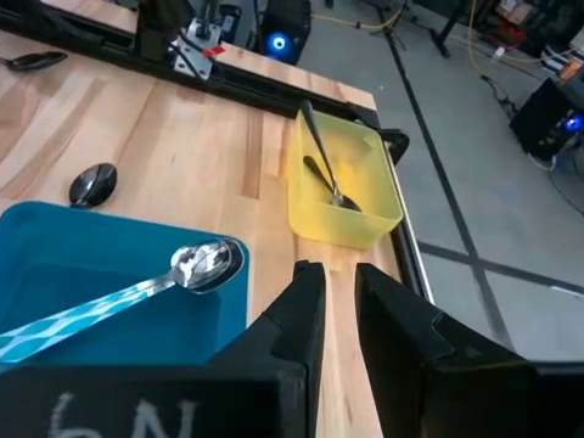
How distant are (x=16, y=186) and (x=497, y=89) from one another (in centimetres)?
455.1

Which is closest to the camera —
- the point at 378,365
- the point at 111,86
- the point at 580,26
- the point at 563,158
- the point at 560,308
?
the point at 378,365

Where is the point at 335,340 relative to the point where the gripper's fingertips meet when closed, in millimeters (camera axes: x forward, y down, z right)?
(286, 103, 28)

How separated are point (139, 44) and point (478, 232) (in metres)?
2.046

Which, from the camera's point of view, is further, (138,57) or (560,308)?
(560,308)

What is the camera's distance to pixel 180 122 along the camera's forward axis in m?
0.541

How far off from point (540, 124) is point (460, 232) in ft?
5.717

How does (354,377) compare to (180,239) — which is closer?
(180,239)

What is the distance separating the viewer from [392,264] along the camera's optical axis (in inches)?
19.54

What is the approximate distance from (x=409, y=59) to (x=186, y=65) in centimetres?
366.0

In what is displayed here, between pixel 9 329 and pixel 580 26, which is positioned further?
pixel 580 26

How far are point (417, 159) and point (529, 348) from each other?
1247mm

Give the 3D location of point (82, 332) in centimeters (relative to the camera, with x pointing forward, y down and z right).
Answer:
(32.0, 9.0, -16.6)

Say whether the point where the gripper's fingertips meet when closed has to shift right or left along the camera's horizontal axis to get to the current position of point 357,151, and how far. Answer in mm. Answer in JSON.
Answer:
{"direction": "right", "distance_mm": 83}

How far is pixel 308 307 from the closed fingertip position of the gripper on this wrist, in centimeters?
3.4

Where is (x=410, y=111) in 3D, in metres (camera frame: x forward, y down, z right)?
(2.942, -0.812, 0.897)

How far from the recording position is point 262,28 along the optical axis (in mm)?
1942

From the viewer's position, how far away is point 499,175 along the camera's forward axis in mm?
2713

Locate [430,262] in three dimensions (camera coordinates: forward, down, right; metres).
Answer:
(1.832, 0.202, 0.650)

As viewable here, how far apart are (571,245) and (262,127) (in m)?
2.579

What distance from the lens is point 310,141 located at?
0.553 meters

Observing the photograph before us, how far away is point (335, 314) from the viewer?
0.416 meters

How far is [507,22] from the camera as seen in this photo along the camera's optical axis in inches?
187.29

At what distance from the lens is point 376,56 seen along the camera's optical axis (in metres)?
3.488

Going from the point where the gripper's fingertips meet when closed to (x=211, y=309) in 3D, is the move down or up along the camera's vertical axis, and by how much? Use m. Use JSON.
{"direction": "down", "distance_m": 0.065}

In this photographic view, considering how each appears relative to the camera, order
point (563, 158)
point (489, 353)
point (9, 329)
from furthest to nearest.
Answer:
point (563, 158) → point (9, 329) → point (489, 353)

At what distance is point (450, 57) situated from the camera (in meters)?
4.218
